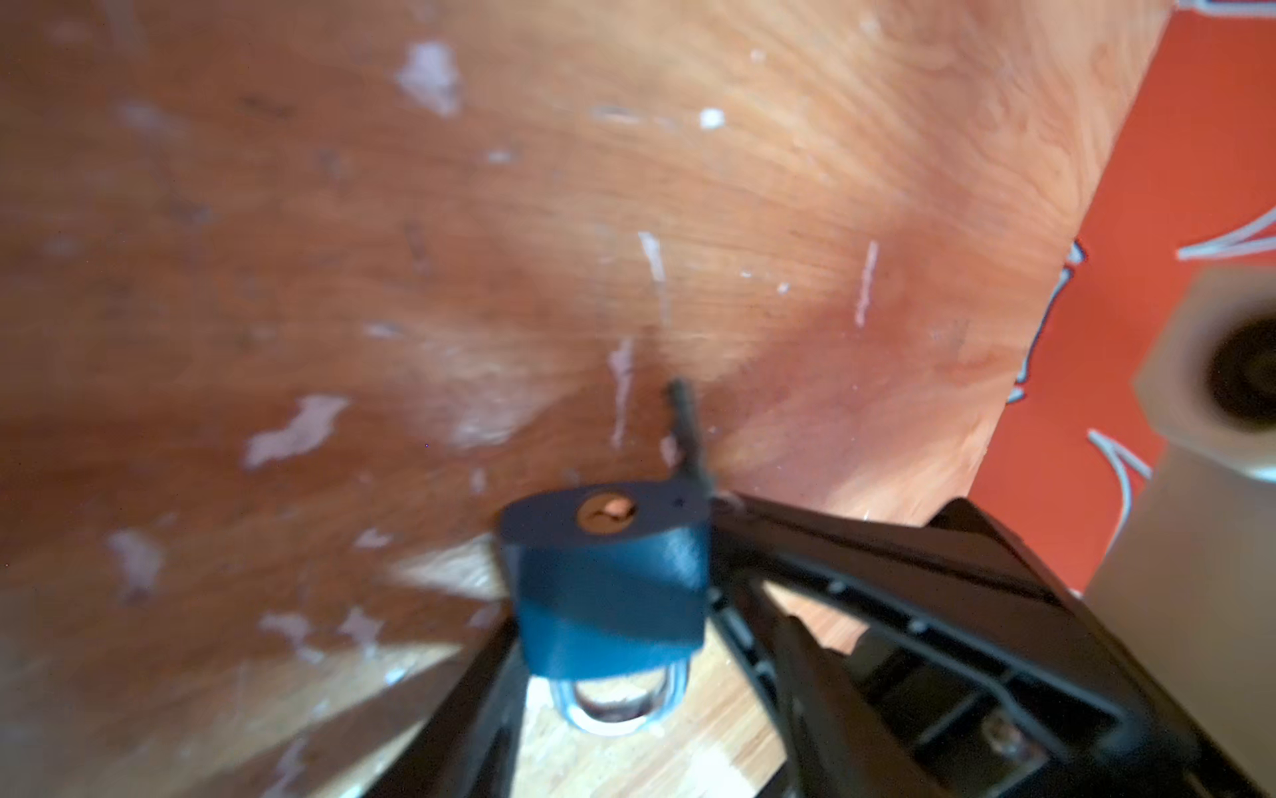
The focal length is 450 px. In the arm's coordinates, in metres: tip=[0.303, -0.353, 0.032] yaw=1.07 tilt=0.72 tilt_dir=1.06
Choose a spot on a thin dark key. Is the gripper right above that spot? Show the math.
Thin dark key: at (686, 431)
Spot straight below the gripper: (645, 642)
Gap right in the image ≈ 0.031 m
Gap up in the image ≈ 0.026 m
Image right, in the arm's axes = (cos(yaw), sin(yaw)) = (cos(1.07), sin(1.07)) = (0.480, 0.877)
Image up, in the arm's axes = (-sin(yaw), cos(yaw)) = (-0.877, 0.480)
Move = gap right * image right + gap up * image up = 0.031 * (0.480, 0.877) + 0.026 * (-0.877, 0.480) = (-0.008, 0.040) m
New position = tip + move = (0.303, -0.353) + (-0.008, 0.040) = (0.295, -0.313) m
Length of the move = sqrt((-0.008)^2 + 0.040^2) = 0.041 m
Lined up (within 0.02 m)? 0.041 >= 0.02, so no
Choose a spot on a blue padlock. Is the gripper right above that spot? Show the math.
Blue padlock: at (607, 594)
Spot straight below the gripper: (645, 642)
Gap right in the image ≈ -0.008 m
Gap up in the image ≈ 0.019 m
Image right, in the arm's axes = (cos(yaw), sin(yaw)) = (cos(1.07), sin(1.07)) = (0.480, 0.877)
Image up, in the arm's axes = (-sin(yaw), cos(yaw)) = (-0.877, 0.480)
Move = gap right * image right + gap up * image up = -0.008 * (0.480, 0.877) + 0.019 * (-0.877, 0.480) = (-0.021, 0.002) m
New position = tip + move = (0.303, -0.353) + (-0.021, 0.002) = (0.282, -0.351) m
Length of the move = sqrt((-0.021)^2 + 0.002^2) = 0.021 m
Lined up (within 0.02 m)? 0.021 >= 0.02, so no
